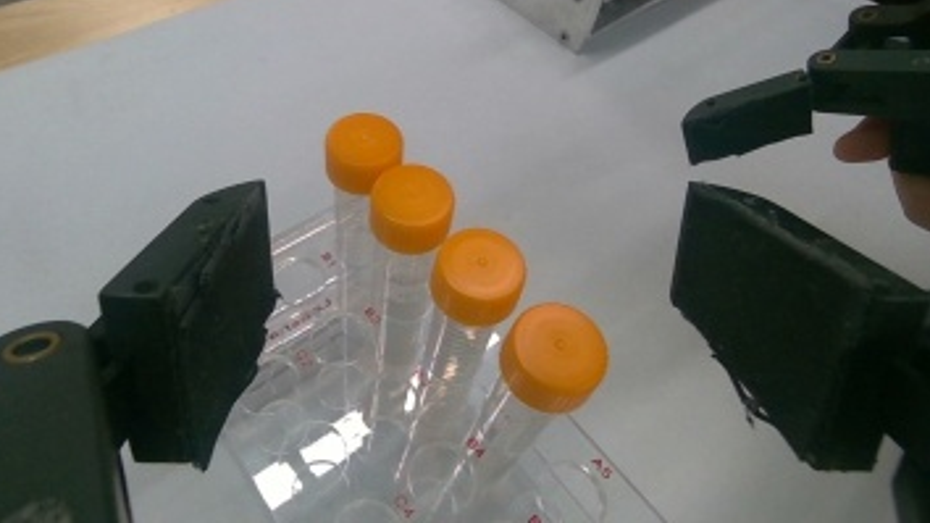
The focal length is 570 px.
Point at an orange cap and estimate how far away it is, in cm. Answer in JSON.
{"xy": [555, 348], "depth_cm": 11.6}
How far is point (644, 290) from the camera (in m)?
0.269
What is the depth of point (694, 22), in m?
0.419
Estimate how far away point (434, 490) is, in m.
0.147
